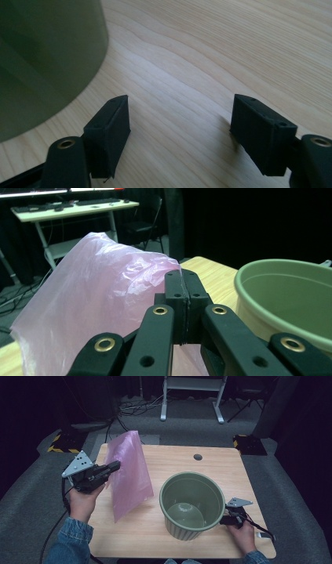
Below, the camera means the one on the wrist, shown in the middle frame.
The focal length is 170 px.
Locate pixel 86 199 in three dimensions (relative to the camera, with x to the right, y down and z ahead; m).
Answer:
(-0.833, -0.863, 1.781)

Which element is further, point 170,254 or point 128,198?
point 128,198

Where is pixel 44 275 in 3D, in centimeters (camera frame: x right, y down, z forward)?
(-133.8, -7.0, 187.1)

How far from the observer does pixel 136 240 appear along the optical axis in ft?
8.157

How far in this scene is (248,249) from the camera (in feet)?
4.163

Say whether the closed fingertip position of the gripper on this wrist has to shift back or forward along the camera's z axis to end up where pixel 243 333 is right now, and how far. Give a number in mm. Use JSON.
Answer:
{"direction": "back", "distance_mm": 52}

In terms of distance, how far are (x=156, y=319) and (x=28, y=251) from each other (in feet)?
7.188

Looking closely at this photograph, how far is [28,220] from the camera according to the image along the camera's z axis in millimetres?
1238

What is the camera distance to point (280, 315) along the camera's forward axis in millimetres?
363

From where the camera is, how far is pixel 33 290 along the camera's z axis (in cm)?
168.1

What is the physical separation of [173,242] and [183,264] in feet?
3.202

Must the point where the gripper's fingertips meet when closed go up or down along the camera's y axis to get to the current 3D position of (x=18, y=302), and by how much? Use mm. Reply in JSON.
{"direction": "down", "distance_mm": 185}

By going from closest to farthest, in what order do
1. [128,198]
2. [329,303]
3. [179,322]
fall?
[179,322], [329,303], [128,198]

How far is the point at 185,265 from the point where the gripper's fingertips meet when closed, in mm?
640

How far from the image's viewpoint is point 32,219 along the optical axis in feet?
4.054

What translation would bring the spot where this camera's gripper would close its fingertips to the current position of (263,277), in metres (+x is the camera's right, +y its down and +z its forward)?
(0.189, -0.015, 0.230)

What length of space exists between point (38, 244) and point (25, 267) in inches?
10.75

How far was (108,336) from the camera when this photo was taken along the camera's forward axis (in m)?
0.060

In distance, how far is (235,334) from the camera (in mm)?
60

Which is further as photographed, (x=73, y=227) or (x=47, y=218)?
(x=73, y=227)

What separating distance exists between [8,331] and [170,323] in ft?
5.594

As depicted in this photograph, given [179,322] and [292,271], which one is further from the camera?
[292,271]

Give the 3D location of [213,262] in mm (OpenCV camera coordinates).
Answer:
(222, -85, 768)

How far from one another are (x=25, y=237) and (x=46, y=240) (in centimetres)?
17.3

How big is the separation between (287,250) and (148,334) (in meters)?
1.328

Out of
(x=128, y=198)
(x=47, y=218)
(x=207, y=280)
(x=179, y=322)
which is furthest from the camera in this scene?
(x=128, y=198)

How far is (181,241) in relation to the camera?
1.681 m
